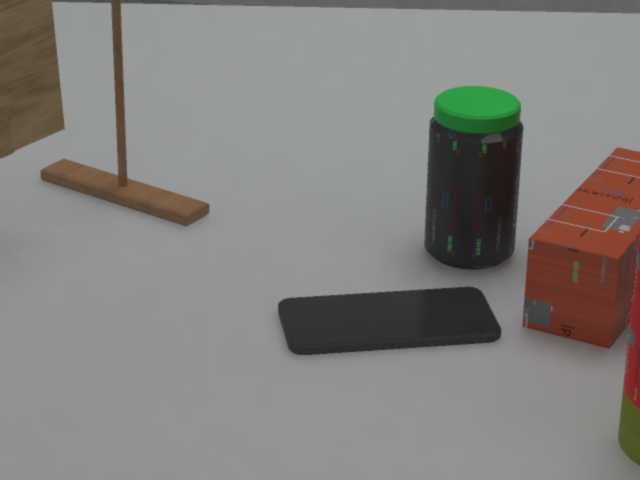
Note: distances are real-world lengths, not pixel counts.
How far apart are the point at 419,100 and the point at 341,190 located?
0.23m

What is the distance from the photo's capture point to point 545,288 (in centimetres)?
126.3

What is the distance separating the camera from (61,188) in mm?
1495

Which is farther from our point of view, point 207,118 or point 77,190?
point 207,118

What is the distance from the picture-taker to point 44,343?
1254 mm

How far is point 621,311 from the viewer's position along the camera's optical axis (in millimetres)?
1263

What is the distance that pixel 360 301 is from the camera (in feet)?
4.27

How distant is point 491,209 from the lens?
52.79 inches

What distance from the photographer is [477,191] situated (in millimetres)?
1332

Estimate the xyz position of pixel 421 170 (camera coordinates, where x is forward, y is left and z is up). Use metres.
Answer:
(1.540, -0.090, 0.061)

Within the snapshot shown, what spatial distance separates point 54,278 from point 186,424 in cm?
23.8

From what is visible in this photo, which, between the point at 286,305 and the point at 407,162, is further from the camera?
the point at 407,162

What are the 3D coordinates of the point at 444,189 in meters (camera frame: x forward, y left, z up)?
(1.342, -0.096, 0.039)

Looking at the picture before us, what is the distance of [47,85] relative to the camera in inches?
52.72

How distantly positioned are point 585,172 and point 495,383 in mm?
382

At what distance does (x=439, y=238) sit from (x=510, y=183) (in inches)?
2.80

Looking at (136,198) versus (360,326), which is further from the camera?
(136,198)
